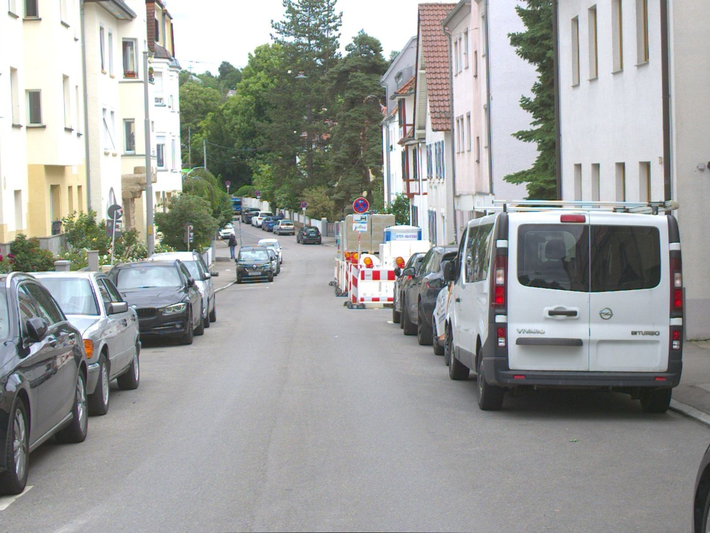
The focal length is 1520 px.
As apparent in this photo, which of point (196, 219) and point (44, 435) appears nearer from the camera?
point (44, 435)

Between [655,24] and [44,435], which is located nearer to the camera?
[44,435]

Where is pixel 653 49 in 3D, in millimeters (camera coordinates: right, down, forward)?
(4843, -3502, 24724)

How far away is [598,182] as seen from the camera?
29783mm

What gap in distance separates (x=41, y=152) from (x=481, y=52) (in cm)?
1643

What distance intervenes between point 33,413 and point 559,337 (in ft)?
18.9

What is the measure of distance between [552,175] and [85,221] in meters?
16.4

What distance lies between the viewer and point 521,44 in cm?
4592

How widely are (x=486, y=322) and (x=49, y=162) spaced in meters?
31.4

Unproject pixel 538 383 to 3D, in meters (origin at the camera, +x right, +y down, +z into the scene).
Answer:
(1.70, 1.08, 14.10)

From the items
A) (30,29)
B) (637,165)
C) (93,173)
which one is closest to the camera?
(637,165)

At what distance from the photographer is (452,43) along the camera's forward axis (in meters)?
64.9

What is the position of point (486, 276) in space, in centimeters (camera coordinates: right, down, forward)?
(136, 11, 1582)

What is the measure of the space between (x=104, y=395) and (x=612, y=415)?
16.1 ft

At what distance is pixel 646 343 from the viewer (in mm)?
14178

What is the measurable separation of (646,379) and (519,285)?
1.45 m

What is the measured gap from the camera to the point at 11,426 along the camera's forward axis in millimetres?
9479

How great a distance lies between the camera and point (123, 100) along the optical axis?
196ft

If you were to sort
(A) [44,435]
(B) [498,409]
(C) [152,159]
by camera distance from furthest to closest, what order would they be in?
1. (C) [152,159]
2. (B) [498,409]
3. (A) [44,435]

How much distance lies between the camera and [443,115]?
2742 inches

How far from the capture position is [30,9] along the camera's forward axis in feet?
145

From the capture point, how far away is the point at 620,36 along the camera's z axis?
27180 mm

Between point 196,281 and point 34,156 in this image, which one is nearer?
point 196,281
